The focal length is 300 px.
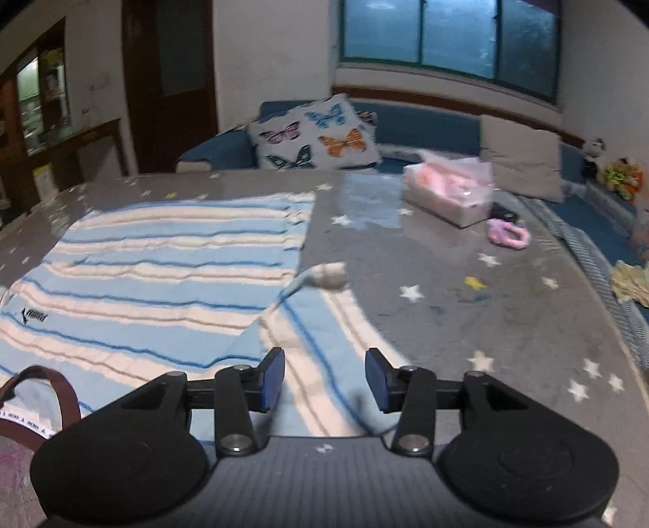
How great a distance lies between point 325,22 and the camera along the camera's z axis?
4.454ft

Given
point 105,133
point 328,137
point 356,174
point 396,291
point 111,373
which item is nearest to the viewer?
point 111,373

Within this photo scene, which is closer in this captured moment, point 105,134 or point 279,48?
point 279,48

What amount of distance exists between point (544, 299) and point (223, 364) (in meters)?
0.32

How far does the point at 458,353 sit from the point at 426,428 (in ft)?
0.58

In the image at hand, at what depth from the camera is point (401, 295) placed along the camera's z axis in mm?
273

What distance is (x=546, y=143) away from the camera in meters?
1.33

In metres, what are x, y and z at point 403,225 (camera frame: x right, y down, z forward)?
(0.104, -0.075, 0.381)

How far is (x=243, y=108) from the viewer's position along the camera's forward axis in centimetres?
175.3

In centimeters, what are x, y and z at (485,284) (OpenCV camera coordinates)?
(17.1, 0.2, 28.7)

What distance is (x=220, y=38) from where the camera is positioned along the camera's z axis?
143.3 cm

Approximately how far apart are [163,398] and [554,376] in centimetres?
27.1

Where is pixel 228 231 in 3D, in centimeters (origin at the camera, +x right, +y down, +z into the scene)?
(-11.7, -6.3, 35.9)

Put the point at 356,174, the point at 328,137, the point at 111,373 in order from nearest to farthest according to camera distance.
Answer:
the point at 111,373 → the point at 356,174 → the point at 328,137

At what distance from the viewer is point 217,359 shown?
0.20 metres

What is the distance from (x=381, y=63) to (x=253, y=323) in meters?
2.44

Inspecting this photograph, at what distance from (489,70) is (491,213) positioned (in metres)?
2.49

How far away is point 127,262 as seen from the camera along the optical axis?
313 mm

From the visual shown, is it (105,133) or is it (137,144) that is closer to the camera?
(105,133)

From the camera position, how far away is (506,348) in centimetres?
21.9

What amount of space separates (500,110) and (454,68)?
562 millimetres

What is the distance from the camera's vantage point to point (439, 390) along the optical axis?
8.8 cm

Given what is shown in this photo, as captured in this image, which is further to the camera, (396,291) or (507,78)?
(507,78)
